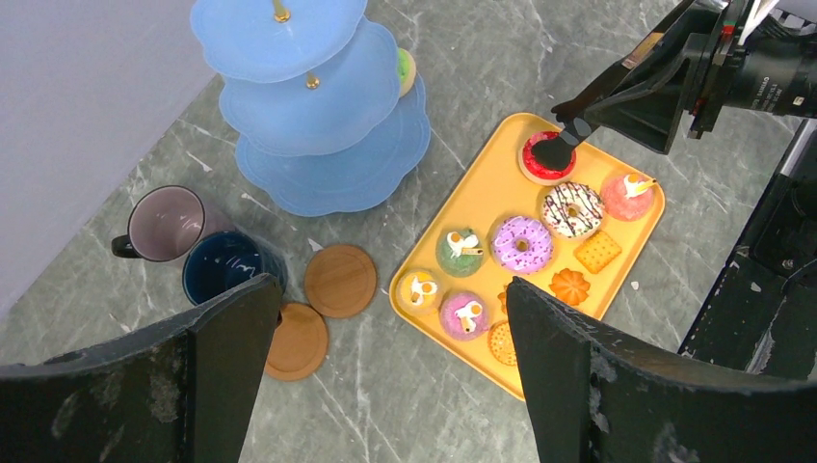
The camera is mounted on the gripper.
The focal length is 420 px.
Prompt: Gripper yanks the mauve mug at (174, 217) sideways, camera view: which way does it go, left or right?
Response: right

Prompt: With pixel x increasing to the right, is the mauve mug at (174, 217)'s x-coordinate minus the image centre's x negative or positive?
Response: negative

